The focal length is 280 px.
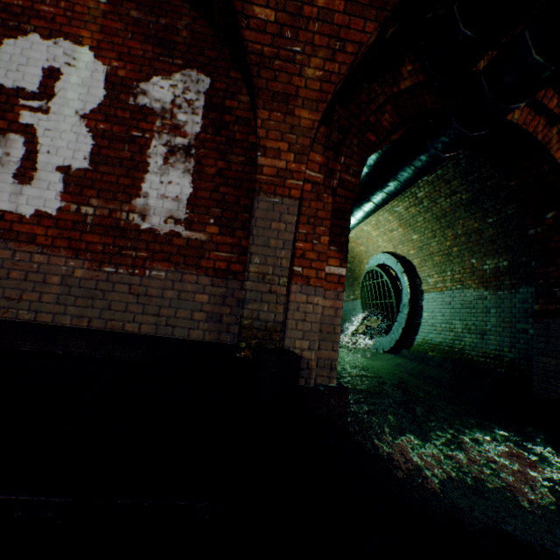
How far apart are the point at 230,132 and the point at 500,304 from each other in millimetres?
5837

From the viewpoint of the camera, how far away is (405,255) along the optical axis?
8664mm

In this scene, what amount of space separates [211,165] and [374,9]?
214 centimetres

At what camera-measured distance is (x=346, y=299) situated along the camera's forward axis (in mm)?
13641

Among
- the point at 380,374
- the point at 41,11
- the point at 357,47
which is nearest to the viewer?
the point at 357,47

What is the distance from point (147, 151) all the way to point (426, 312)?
7.52m

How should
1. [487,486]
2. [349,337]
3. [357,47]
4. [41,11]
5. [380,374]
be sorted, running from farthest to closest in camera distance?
[349,337] → [380,374] → [41,11] → [357,47] → [487,486]

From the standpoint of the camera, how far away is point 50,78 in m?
2.92

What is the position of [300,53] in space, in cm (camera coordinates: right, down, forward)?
(20, -224, 277)

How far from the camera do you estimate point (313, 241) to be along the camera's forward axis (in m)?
3.00

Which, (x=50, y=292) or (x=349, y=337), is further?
(x=349, y=337)

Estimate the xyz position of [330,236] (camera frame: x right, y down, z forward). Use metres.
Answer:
(0.58, -0.50, 3.20)

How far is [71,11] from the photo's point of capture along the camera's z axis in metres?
3.03

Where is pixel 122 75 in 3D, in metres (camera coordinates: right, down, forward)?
(-1.70, -2.21, 3.03)

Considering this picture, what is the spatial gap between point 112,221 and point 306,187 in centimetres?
205

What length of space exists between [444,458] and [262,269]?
2689 millimetres

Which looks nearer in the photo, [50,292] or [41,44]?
[50,292]

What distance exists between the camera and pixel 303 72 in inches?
111

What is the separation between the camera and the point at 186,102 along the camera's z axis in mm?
3088

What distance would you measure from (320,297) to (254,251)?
0.85 metres

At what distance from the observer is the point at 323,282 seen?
9.73ft

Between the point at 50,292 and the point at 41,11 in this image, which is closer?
the point at 50,292

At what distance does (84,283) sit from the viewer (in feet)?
9.01
